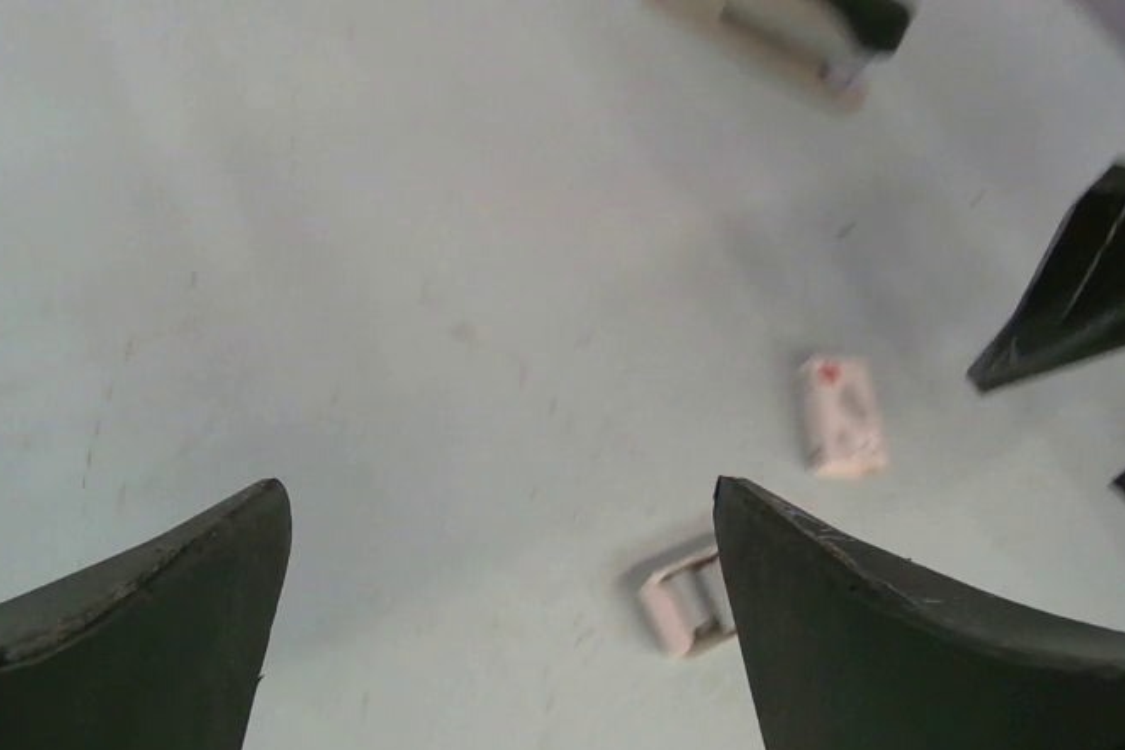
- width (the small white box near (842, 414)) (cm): 3.4
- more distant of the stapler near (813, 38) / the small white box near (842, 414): stapler
